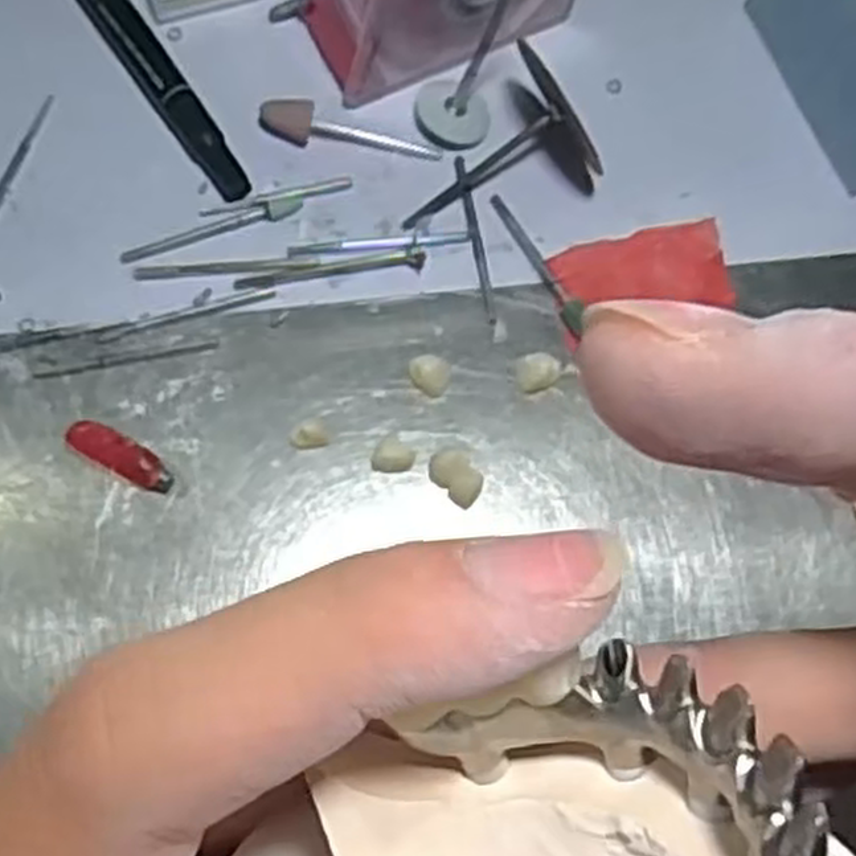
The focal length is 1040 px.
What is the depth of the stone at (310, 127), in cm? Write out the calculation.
Edges: (265, 101), (433, 162)
Physical span ~ 4.4 cm
Span in the image = sqrt((433 - 265)**2 + (162 - 101)**2) = 179 px
Distance from the camera = focal length * physical span / span in the image = 1040 * 4.4 / 179 = 25.6 cm
